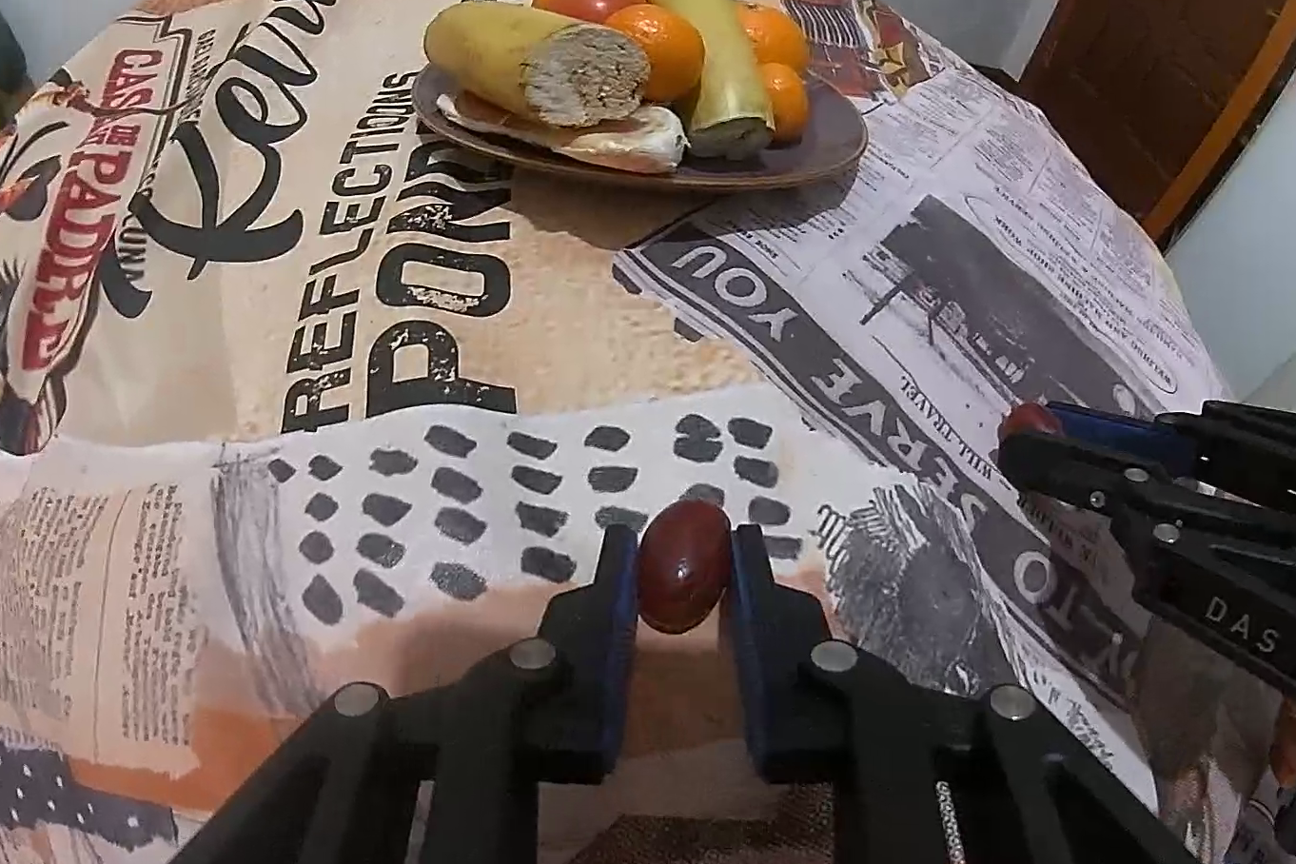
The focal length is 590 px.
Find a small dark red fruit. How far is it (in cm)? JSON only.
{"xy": [682, 578], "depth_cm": 11.0}
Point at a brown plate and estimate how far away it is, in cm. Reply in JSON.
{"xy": [830, 149], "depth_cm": 20.9}
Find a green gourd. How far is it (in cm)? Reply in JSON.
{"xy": [726, 55], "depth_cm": 18.5}
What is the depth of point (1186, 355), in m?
0.22
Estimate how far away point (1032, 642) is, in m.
0.13
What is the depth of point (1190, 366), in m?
0.21
